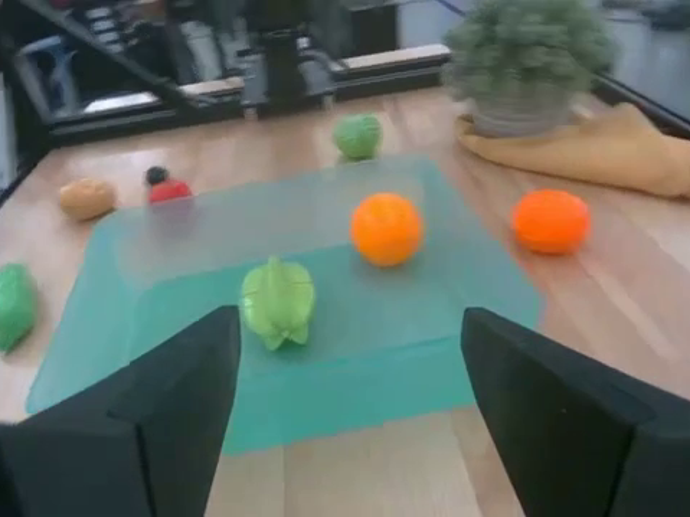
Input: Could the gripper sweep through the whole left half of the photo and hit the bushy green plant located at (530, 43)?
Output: no
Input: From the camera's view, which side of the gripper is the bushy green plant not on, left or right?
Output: left
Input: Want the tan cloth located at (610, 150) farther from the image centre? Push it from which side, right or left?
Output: left
